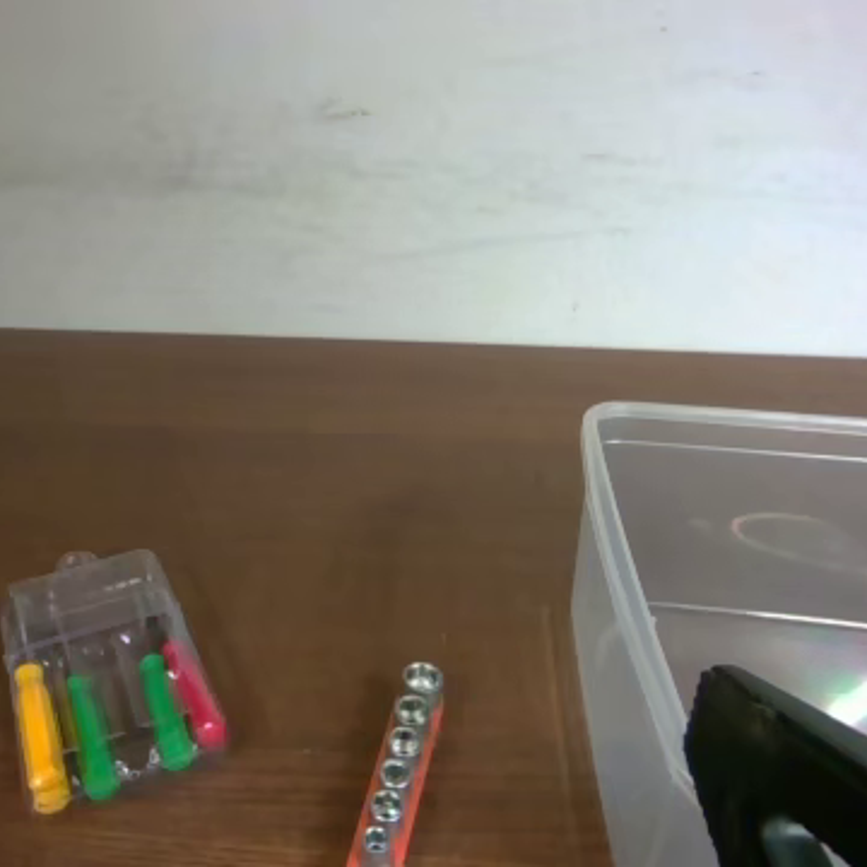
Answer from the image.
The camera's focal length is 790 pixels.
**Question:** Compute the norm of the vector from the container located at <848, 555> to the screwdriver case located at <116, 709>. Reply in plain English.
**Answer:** Looks like 0.310 m.

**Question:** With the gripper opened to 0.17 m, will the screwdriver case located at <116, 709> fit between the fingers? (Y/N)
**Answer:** Y

